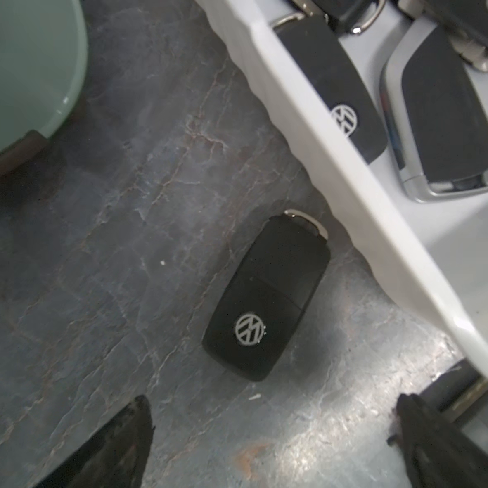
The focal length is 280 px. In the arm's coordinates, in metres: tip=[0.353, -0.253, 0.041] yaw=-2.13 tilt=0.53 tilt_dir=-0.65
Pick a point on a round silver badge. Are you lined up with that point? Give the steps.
Round silver badge: pixel (249, 329)
Where the gripper would land: (271, 371)
Gap right in the image ~ -0.009 m
Gap up in the image ~ 0.022 m
Image right, in the arm's axes = (cos(yaw), sin(yaw)) = (cos(-2.13), sin(-2.13)) = (-0.531, -0.848)
Image up, in the arm's axes = (-sin(yaw), cos(yaw)) = (0.848, -0.531)
Move = gap right * image right + gap up * image up = -0.009 * (-0.531, -0.848) + 0.022 * (0.848, -0.531) = (0.023, -0.004) m
Goal = tip + move = (0.353, -0.253) + (0.023, -0.004) = (0.376, -0.257) m
Distance to move = sqrt(0.023**2 + (-0.004)**2) = 0.023 m
Lined up (within 0.02 m)? 0.023 >= 0.02, so no
